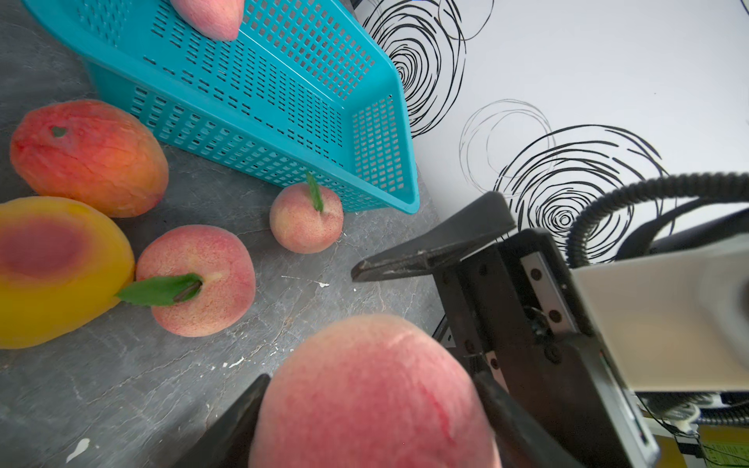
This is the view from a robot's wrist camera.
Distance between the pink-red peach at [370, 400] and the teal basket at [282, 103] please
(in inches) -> 15 inches.
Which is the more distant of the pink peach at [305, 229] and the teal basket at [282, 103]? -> The teal basket.
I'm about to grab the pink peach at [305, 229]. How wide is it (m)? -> 0.08 metres.
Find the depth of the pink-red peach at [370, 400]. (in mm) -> 67 millimetres.
